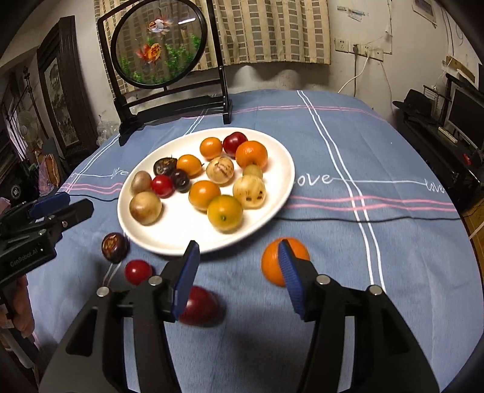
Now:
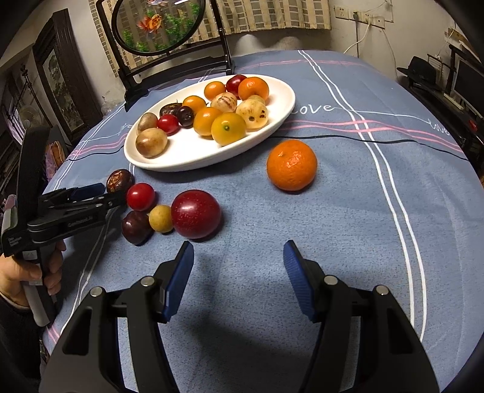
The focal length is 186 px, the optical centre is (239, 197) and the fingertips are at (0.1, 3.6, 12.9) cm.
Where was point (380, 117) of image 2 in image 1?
[377, 187]
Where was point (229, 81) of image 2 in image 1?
[227, 139]
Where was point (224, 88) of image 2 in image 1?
[221, 146]
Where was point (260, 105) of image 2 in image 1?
[258, 184]
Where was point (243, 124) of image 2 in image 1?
[240, 208]
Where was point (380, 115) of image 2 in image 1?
[377, 185]
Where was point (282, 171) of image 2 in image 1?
[275, 272]
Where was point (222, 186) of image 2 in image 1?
[217, 274]
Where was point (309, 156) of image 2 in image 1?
[302, 255]
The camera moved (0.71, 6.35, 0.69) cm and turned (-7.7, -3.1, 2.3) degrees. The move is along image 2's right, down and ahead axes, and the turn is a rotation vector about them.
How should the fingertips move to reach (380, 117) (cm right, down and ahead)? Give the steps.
Match in image 1: (377, 187)
Lens distortion: too large to triangulate
Depth by eye ≈ 18.6 cm
Right of the camera ≈ 19.6 cm
Down from the camera ≈ -11.2 cm
Offset = (right, down, depth) − fingertips = (19.6, -11.2, 18.6) − (0.1, 3.6, 12.9) = (19.5, -14.8, 5.7) cm
If I closed now, would that point be between the fingertips? no
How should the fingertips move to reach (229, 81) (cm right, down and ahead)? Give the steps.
Match in image 1: (227, 139)
Lens distortion: too large to triangulate
Depth by eye ≈ 26.4 cm
Right of the camera ≈ -1.6 cm
Down from the camera ≈ -19.2 cm
Offset = (right, down, depth) − fingertips = (-1.6, -19.2, 26.4) − (0.1, 3.6, 12.9) = (-1.7, -22.8, 13.5) cm
If I closed now, would that point be between the fingertips? no
